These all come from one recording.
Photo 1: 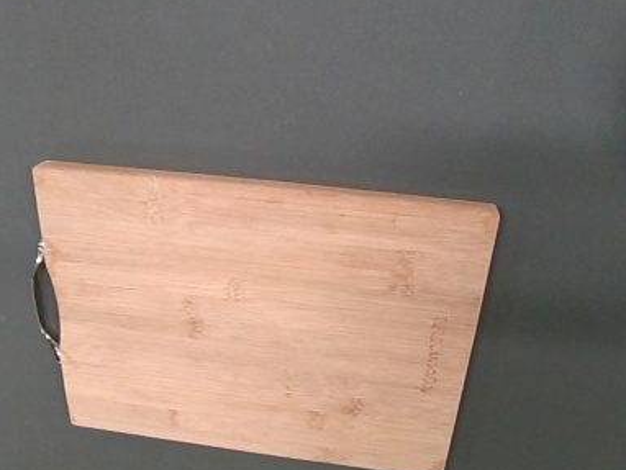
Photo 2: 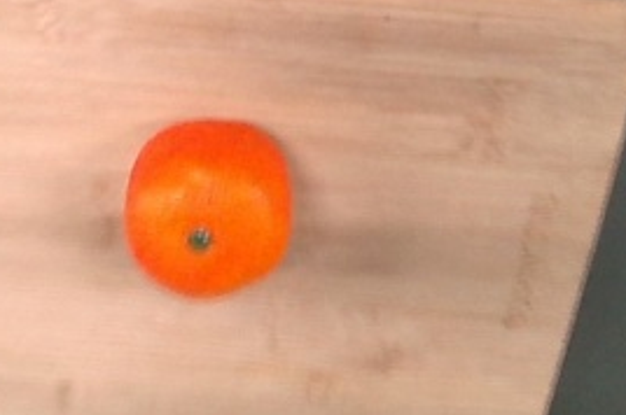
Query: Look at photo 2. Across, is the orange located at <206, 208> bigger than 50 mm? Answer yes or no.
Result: Yes
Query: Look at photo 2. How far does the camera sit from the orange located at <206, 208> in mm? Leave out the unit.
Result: 336
